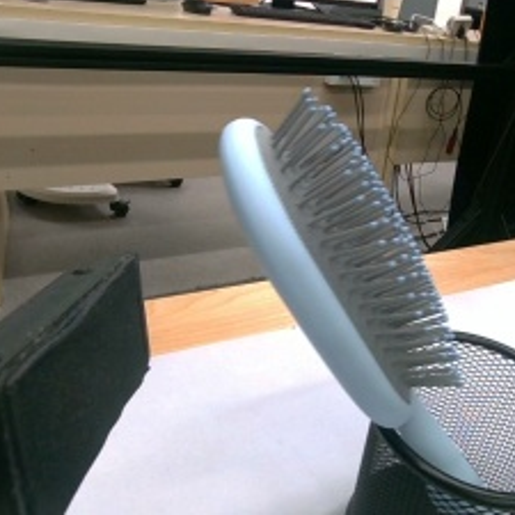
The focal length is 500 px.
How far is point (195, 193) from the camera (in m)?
2.064
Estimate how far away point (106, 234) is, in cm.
168.5
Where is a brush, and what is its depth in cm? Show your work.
Position in the image: (326, 230)
Endpoints: (302, 330), (425, 269)
Span in the image = sqrt((425 - 302)^2 + (330 - 269)^2) = 137 px
Physical span: about 4.1 cm
Distance = focal length * physical span / span in the image = 500 * 4.1 / 137 = 15.0 cm
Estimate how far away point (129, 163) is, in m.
1.314
